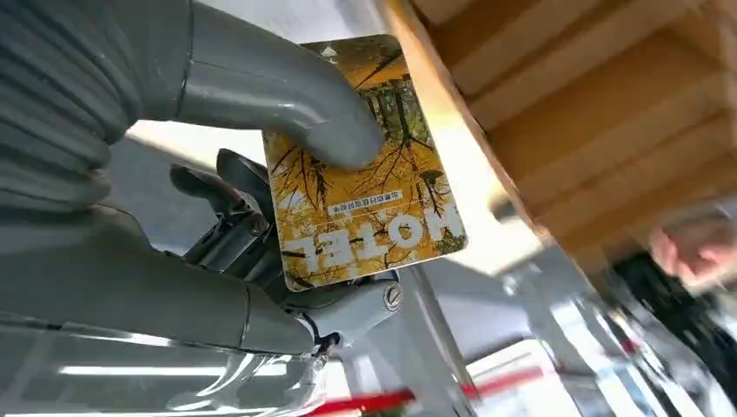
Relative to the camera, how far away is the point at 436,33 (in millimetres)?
159

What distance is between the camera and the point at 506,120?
0.650 ft

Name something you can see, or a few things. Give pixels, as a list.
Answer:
- card (365, 200)

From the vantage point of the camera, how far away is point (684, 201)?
0.629 feet

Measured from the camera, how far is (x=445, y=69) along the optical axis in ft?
0.503

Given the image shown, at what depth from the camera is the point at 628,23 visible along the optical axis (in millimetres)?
159

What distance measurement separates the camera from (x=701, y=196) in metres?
0.189

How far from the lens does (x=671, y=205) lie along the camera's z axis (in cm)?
19.4
